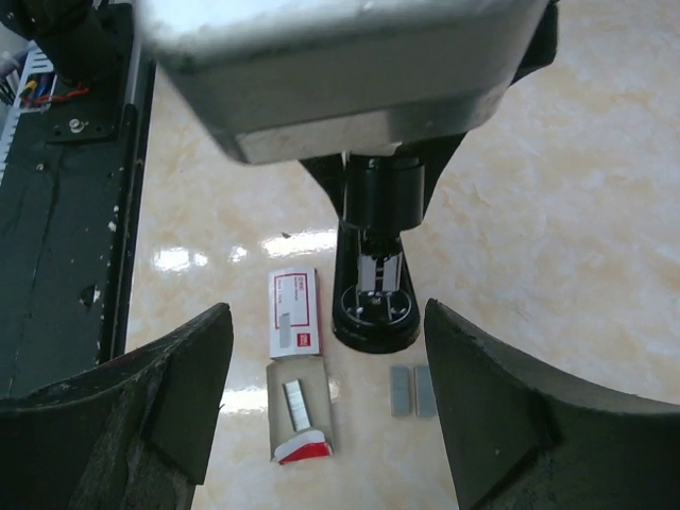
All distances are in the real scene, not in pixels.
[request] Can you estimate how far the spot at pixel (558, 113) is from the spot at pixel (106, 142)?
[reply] The distance is about 44.6 cm.
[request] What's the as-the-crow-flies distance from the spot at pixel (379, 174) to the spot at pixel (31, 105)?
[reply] Straight line: 46.2 cm.
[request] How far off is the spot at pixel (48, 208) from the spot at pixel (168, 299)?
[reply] 15.1 cm or so.
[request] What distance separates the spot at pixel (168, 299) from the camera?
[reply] Maybe 34.2 cm.
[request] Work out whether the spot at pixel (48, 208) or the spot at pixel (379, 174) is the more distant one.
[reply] It's the spot at pixel (48, 208).
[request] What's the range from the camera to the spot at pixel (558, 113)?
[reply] The spot at pixel (558, 113) sits about 40.5 cm away.
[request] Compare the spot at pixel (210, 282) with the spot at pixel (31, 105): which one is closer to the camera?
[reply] It looks like the spot at pixel (210, 282) is nearer.
